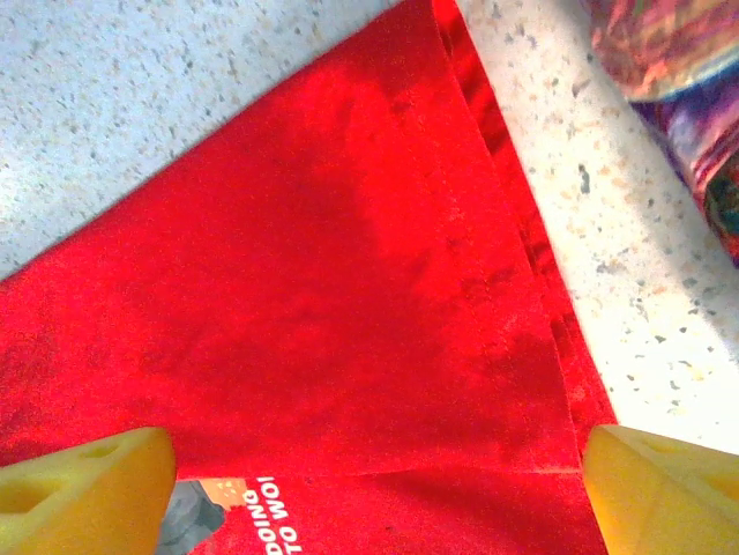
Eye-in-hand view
1. is the colourful packet at (681, 94) further away than 20 cm from cam
No
2. Need to know the nearer one: the spot at pixel (471, 257) or the spot at pixel (159, 98).
spot at pixel (471, 257)
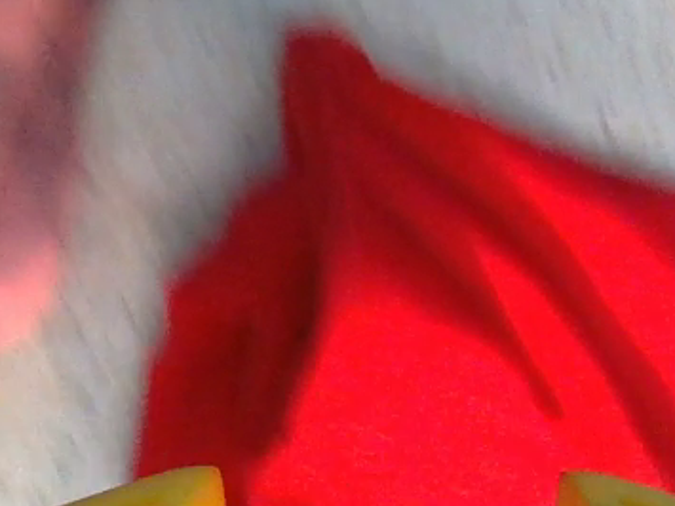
3. is the spot at pixel (118, 331) further away than 10 cm from cam
Yes
